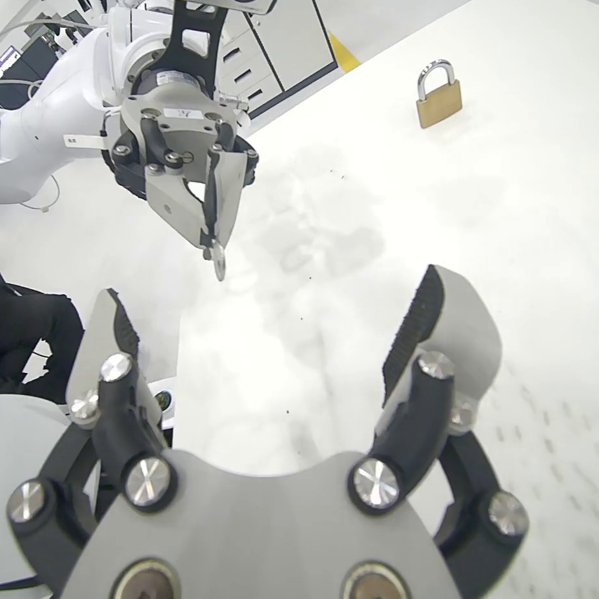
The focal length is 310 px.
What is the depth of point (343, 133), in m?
0.414
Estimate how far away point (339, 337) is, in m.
0.267
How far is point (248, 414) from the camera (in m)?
0.275
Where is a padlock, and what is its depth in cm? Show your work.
Position in the image: (444, 102)
Endpoints: (418, 96), (459, 89)
Span in pixels = √((459 - 418)² + (96 - 89)²) = 42 px
Physical span ≈ 4.3 cm
Distance = focal length · physical span / span in pixels = 310 · 4.3 / 42 = 31.7 cm
